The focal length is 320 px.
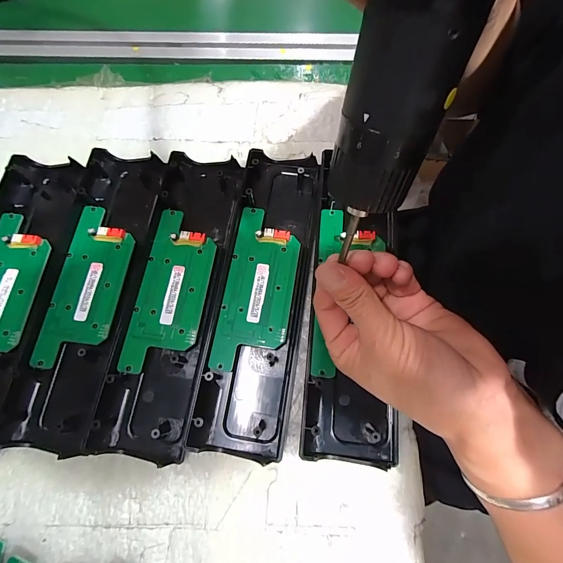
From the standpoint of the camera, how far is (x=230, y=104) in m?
0.329

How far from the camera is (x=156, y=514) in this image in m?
0.223

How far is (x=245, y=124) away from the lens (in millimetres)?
321

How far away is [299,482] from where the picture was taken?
22.7 centimetres

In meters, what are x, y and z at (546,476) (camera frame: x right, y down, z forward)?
(0.130, 0.095, 0.157)

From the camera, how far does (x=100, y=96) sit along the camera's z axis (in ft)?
1.103

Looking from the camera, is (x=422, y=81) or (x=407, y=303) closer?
(x=422, y=81)

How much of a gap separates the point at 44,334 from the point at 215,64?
32.2 centimetres

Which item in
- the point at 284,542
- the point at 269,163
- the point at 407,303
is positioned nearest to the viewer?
the point at 407,303

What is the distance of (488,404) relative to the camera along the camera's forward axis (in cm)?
15.7

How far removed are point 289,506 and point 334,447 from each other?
0.051m

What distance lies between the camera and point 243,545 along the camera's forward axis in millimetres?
215

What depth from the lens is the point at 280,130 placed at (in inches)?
12.50

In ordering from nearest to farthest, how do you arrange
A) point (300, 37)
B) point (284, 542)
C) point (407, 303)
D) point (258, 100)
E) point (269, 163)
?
point (407, 303) < point (284, 542) < point (269, 163) < point (258, 100) < point (300, 37)

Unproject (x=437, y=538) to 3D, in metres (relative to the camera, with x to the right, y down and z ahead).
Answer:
(0.426, 0.702, 0.875)

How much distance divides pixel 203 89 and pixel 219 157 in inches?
3.37

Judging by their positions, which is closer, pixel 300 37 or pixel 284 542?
pixel 284 542

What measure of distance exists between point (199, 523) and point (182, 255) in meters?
0.197

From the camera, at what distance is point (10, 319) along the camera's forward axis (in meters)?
0.256

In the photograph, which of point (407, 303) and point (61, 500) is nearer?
point (407, 303)

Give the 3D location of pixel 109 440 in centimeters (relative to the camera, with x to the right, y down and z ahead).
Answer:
(-12.3, 11.4, 22.9)

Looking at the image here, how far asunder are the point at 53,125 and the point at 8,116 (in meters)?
0.049

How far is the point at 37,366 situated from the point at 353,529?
0.258 m
